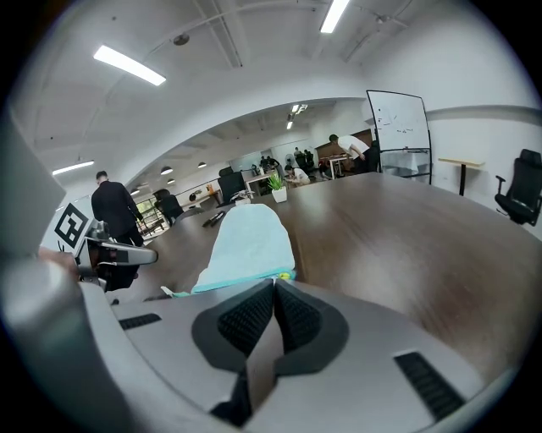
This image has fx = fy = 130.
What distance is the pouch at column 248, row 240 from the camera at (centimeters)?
Approximately 22.9 centimeters.
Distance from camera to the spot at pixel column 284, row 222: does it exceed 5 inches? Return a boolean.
True
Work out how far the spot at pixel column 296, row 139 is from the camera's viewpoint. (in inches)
Approximately 193.4 inches.
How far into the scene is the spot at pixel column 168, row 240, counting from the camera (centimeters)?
Approximately 43.0 centimeters.
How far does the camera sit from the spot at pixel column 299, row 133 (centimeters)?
Approximately 479.5 centimeters.
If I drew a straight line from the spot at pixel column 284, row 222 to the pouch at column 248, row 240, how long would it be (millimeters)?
Approximately 112 millimeters.
